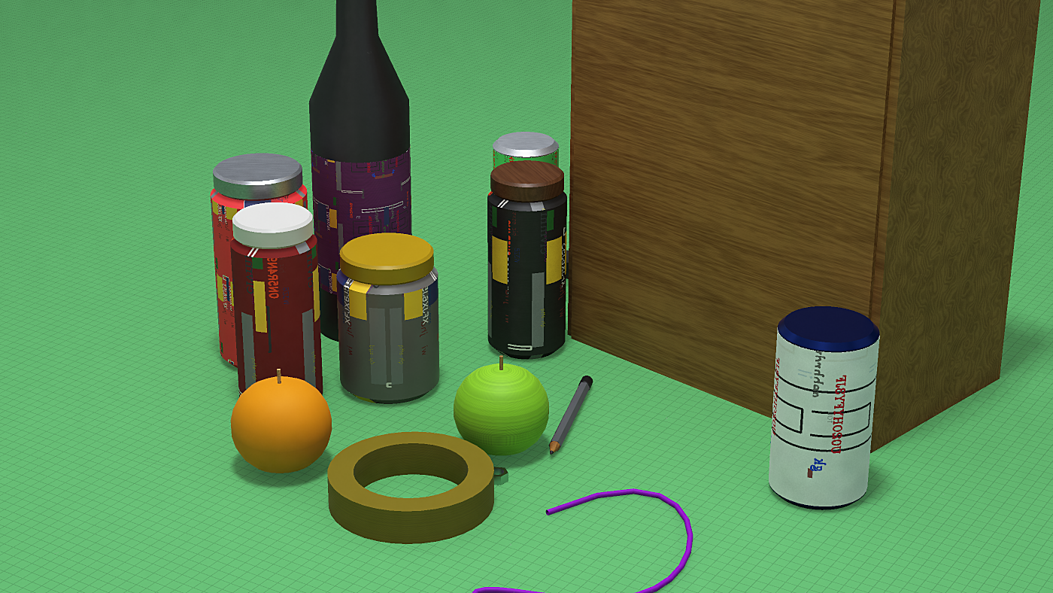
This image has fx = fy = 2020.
(1) what is distance between the nut near <500, 475> and the surface at <7, 274>
Solution: 0.55 m
(2) If I'm looking through this camera, how far away is the nut near <500, 475>?
Solution: 1.36 m
(3) At what distance from the camera does the surface at <7, 274> appear?
Solution: 1.70 m
